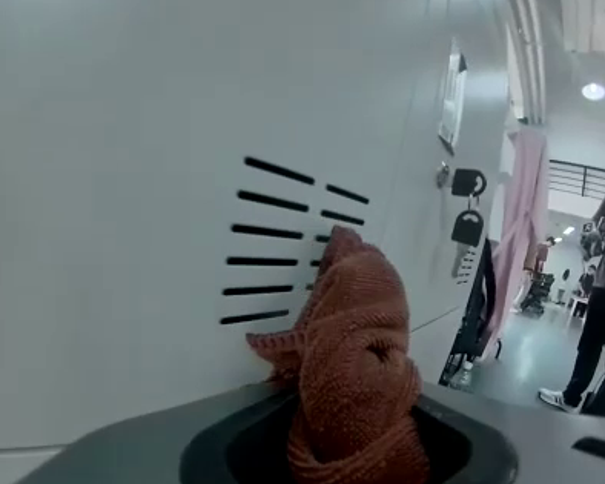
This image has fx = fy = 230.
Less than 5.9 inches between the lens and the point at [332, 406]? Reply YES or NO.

YES

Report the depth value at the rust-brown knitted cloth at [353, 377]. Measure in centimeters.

6.9 centimeters

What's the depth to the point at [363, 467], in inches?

2.2 inches

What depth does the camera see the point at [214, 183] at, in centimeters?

7.0 centimeters

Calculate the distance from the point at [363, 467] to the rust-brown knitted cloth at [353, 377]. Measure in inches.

1.4 inches

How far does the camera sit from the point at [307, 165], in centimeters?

8.8 centimeters

